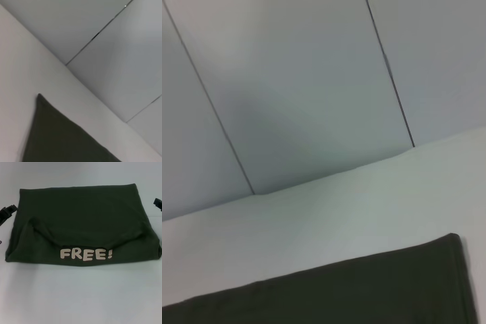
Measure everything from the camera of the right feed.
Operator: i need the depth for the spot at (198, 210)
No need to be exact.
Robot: 105 centimetres.
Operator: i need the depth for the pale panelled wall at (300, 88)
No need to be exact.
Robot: 88 centimetres.
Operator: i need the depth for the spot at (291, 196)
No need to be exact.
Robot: 90 centimetres.
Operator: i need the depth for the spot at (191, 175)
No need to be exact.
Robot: 102 centimetres.
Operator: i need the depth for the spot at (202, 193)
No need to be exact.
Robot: 104 centimetres.
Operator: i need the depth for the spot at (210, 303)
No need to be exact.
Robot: 59 centimetres.
